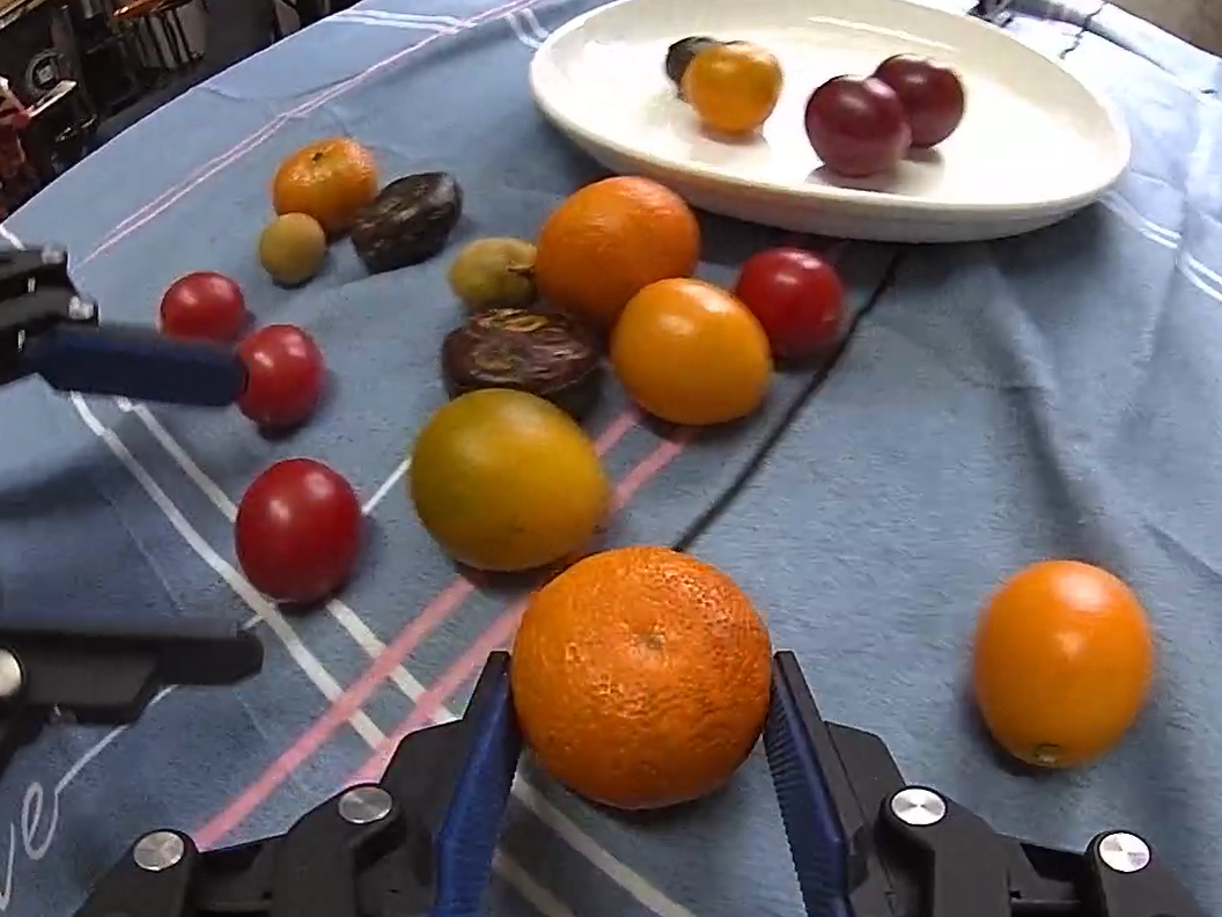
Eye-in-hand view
Centring the smooth orange at pixel 1061,662 horizontally in the frame: does it need to travel right or left? Answer: left
To be at the white oval plate at pixel 1045,166, must the smooth orange at pixel 1061,662 go farther from the camera or closer to it? Answer: farther
Versus the rough-skinned orange at pixel 640,675, is the white oval plate at pixel 1045,166 further right or further left in the image? Answer: right
Does the rough-skinned orange at pixel 640,675 measure narrower than 6 centimetres? Answer: yes
which direction in depth does the white oval plate at pixel 1045,166 travel to get to the rough-skinned orange at pixel 640,675: farther from the camera or closer to it? Answer: closer
On screen, is the rough-skinned orange at pixel 640,675 positioned down or up compared with the white oval plate at pixel 1045,166? Answer: down
To head to the smooth orange at pixel 1061,662, should the white oval plate at pixel 1045,166 move down or up in the image? Answer: down
